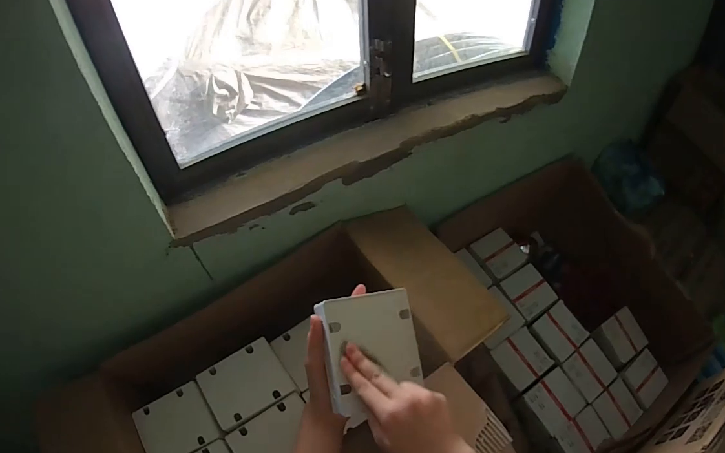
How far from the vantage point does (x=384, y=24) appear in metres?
0.528

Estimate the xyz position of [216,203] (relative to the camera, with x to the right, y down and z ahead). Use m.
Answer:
(-0.203, -0.034, 0.532)

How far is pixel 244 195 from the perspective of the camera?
539 mm

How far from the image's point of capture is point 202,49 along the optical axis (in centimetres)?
178.9

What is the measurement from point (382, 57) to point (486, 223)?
54.3 cm

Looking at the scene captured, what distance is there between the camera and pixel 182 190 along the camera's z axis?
543 mm

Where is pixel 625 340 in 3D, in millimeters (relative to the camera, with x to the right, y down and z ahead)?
(664, 267, 804)

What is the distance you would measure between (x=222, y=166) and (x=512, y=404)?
71.9cm

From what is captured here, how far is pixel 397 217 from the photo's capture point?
671 millimetres

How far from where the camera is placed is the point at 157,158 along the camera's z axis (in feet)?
1.618

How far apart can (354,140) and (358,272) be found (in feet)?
0.677

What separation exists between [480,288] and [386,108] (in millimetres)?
330

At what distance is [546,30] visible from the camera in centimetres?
70.1

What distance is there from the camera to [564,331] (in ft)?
2.719

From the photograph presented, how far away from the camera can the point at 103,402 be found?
0.456m

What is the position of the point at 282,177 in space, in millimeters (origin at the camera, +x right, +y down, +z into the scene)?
(-115, -71, 564)
